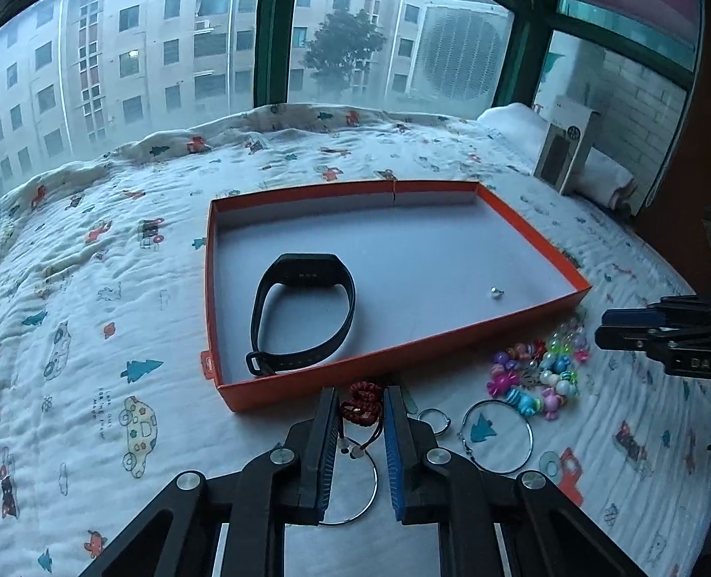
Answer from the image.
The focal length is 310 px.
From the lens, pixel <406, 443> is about 8.2 cm away.
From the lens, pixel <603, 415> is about 16.4 cm away.
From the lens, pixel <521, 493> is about 5.7 cm away.
